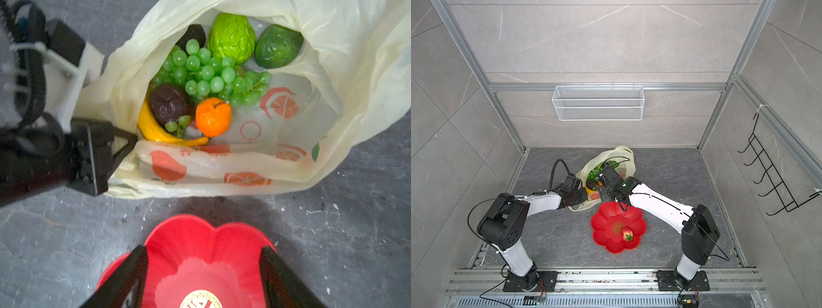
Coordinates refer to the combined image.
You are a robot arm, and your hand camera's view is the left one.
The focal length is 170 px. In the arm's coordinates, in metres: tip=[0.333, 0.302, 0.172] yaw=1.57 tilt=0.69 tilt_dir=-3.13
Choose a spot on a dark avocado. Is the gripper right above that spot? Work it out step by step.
Dark avocado: pixel (168, 103)
Going straight down, the gripper lands at: (204, 223)
Gap right in the image ≈ -0.049 m
Gap up in the image ≈ 0.147 m
Image right, in the arm's axes = (cos(yaw), sin(yaw)) = (cos(1.57), sin(1.57)) = (0.001, 1.000)
Image up, in the arm's axes = (-sin(yaw), cos(yaw)) = (-1.000, 0.001)
Move = gap right × image right + gap up × image up = -0.049 × (0.001, 1.000) + 0.147 × (-1.000, 0.001) = (-0.147, -0.049) m
New position = tip + move = (0.333, 0.302) + (-0.147, -0.049) = (0.186, 0.253) m
Distance to move = √((-0.147)² + (-0.049)²) = 0.155 m
Lined up (within 0.02 m)? 0.155 ≥ 0.02, so no
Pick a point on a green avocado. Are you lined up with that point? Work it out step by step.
Green avocado: pixel (278, 45)
Going straight down, the gripper lands at: (204, 223)
Gap right in the image ≈ 0.111 m
Gap up in the image ≈ 0.231 m
Image right, in the arm's axes = (cos(yaw), sin(yaw)) = (cos(1.57), sin(1.57)) = (0.001, 1.000)
Image up, in the arm's axes = (-sin(yaw), cos(yaw)) = (-1.000, 0.001)
Move = gap right × image right + gap up × image up = 0.111 × (0.001, 1.000) + 0.231 × (-1.000, 0.001) = (-0.231, 0.111) m
New position = tip + move = (0.333, 0.302) + (-0.231, 0.111) = (0.102, 0.413) m
Distance to move = √((-0.231)² + 0.111²) = 0.256 m
Lined up (within 0.02 m)? 0.256 ≥ 0.02, so no
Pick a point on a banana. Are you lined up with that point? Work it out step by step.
Banana: pixel (155, 130)
Going straight down, the gripper lands at: (204, 223)
Gap right in the image ≈ -0.070 m
Gap up in the image ≈ 0.115 m
Image right, in the arm's axes = (cos(yaw), sin(yaw)) = (cos(1.57), sin(1.57)) = (0.001, 1.000)
Image up, in the arm's axes = (-sin(yaw), cos(yaw)) = (-1.000, 0.001)
Move = gap right × image right + gap up × image up = -0.070 × (0.001, 1.000) + 0.115 × (-1.000, 0.001) = (-0.115, -0.070) m
New position = tip + move = (0.333, 0.302) + (-0.115, -0.070) = (0.218, 0.232) m
Distance to move = √((-0.115)² + (-0.070)²) = 0.135 m
Lined up (within 0.02 m)? 0.135 ≥ 0.02, so no
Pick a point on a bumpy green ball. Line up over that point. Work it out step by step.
Bumpy green ball: pixel (231, 35)
Going straight down, the gripper lands at: (204, 223)
Gap right in the image ≈ 0.039 m
Gap up in the image ≈ 0.235 m
Image right, in the arm's axes = (cos(yaw), sin(yaw)) = (cos(1.57), sin(1.57)) = (0.001, 1.000)
Image up, in the arm's axes = (-sin(yaw), cos(yaw)) = (-1.000, 0.001)
Move = gap right × image right + gap up × image up = 0.039 × (0.001, 1.000) + 0.235 × (-1.000, 0.001) = (-0.235, 0.039) m
New position = tip + move = (0.333, 0.302) + (-0.235, 0.039) = (0.098, 0.341) m
Distance to move = √((-0.235)² + 0.039²) = 0.238 m
Already lined up (within 0.02 m)? 0.238 ≥ 0.02, so no
